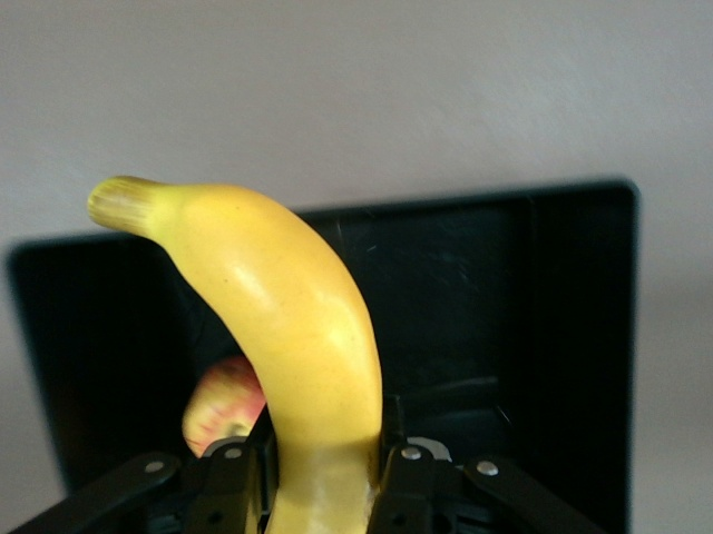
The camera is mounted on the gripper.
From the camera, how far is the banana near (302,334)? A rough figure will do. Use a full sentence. The banana near (302,334) has a depth from the camera of 11 cm.
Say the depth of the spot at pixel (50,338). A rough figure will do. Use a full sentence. The camera sees the spot at pixel (50,338) at a depth of 22 cm.
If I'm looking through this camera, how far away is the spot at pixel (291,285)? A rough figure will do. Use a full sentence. The estimated depth of the spot at pixel (291,285) from the camera is 11 cm.
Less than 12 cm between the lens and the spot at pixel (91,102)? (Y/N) N.
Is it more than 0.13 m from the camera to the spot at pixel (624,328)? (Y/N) Y.
